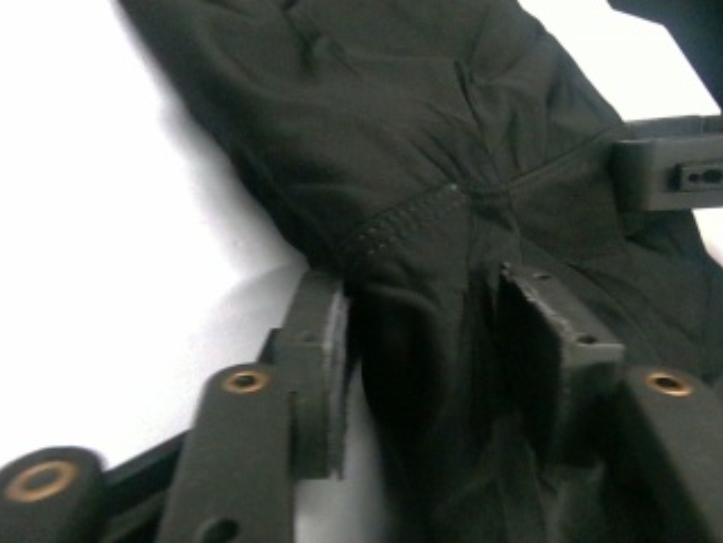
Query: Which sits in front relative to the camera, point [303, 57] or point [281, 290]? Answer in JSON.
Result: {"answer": "point [281, 290]"}
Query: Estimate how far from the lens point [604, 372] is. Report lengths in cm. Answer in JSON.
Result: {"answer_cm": 7.1}
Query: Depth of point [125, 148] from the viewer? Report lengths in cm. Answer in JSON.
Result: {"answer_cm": 11.0}
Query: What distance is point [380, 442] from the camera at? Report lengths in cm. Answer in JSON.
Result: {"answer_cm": 9.6}
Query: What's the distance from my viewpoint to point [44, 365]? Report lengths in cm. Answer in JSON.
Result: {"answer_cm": 8.7}
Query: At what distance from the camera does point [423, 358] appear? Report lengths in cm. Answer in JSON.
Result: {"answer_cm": 8.9}
